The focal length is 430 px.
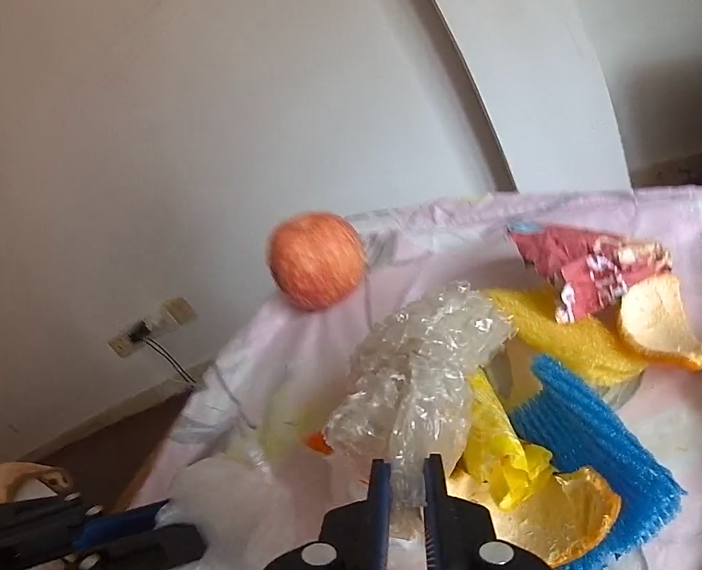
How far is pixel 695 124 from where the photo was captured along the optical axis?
0.913 m

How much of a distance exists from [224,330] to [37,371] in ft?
3.784

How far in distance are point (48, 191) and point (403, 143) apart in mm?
1100

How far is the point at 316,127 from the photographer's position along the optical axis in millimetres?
1003

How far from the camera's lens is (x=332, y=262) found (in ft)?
1.120

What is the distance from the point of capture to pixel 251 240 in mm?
1193

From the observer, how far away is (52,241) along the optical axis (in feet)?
4.067

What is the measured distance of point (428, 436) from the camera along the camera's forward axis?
11.5cm

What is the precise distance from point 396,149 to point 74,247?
3.504 feet

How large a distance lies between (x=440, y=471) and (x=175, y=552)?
11.5 cm

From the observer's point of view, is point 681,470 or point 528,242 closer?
point 681,470

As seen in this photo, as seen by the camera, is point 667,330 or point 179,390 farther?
point 179,390

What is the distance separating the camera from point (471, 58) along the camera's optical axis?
2.512 feet

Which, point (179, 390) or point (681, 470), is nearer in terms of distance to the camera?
point (681, 470)

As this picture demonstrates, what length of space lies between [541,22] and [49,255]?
158.3 cm

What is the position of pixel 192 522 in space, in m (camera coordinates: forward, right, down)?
(0.149, -0.068, 0.093)

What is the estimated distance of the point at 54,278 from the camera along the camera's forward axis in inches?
52.19

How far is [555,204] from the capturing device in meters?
0.293

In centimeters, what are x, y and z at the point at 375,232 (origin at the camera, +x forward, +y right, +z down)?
(40.3, 2.2, -4.9)

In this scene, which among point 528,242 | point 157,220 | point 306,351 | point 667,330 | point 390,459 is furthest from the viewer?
point 157,220

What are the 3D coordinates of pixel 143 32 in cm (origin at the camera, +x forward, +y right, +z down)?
(87.7, -53.6, -66.0)

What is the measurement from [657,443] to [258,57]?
1048 mm

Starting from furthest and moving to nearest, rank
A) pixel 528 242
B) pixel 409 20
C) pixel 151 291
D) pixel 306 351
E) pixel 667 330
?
pixel 151 291
pixel 409 20
pixel 306 351
pixel 528 242
pixel 667 330
